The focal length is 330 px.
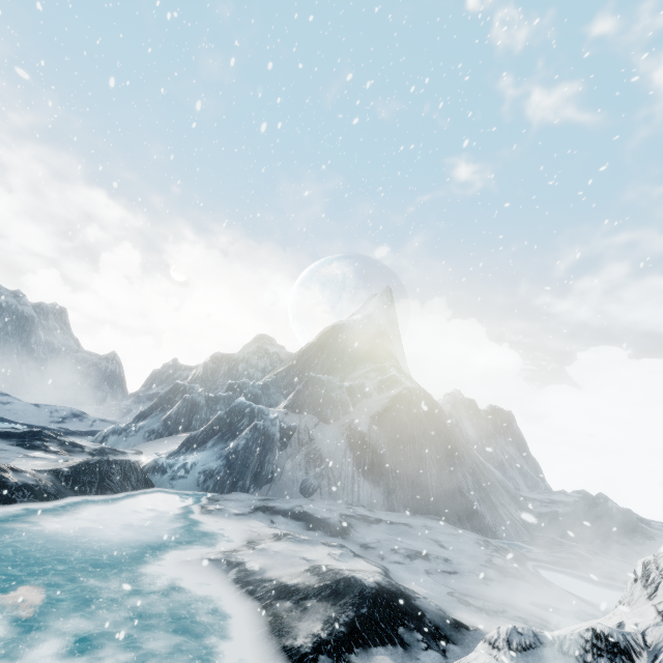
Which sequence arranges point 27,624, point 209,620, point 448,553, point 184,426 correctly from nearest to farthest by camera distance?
point 27,624 → point 209,620 → point 448,553 → point 184,426

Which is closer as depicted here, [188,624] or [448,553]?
[188,624]

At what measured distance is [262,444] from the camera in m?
23.3

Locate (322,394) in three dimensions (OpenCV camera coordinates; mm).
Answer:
(-835, 5947, 31453)

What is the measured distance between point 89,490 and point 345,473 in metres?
15.0

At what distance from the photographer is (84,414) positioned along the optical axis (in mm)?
49875

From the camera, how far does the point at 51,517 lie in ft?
36.3

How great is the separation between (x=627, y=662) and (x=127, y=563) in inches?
415

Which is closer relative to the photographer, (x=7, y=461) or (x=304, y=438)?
(x=7, y=461)

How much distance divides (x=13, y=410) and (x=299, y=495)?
152 feet

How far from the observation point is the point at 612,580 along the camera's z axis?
1588 cm

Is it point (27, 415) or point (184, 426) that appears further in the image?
point (27, 415)

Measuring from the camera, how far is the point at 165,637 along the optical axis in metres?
6.01

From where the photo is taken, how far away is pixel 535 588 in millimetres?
12148

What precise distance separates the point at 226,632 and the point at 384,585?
3565 millimetres

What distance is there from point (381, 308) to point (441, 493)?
128 ft

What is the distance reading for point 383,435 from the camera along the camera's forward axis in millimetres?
27406

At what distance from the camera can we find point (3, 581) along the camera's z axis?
687 cm

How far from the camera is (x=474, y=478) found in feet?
86.1

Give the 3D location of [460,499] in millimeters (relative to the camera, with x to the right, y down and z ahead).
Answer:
(9173, 11973, 23578)

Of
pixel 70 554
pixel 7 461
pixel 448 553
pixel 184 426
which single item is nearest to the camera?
pixel 70 554

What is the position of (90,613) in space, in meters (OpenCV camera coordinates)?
(-4.58, 5.37, 6.30)

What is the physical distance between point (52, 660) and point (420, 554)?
453 inches
